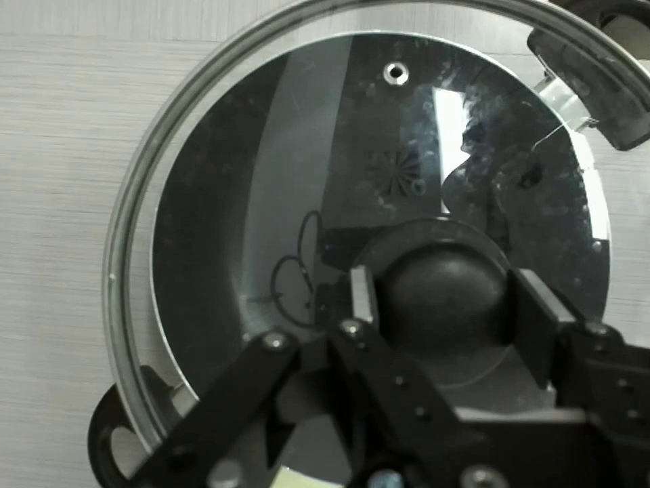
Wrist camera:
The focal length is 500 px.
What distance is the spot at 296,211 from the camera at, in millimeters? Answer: 213 millimeters
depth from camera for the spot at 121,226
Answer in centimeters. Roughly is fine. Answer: 21 centimeters
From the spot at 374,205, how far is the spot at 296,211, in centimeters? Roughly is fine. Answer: 3 centimeters
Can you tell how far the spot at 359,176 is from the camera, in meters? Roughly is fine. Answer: 0.21 meters
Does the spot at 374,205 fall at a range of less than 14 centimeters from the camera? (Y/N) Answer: N
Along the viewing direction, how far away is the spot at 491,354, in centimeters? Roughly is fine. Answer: 16 centimeters
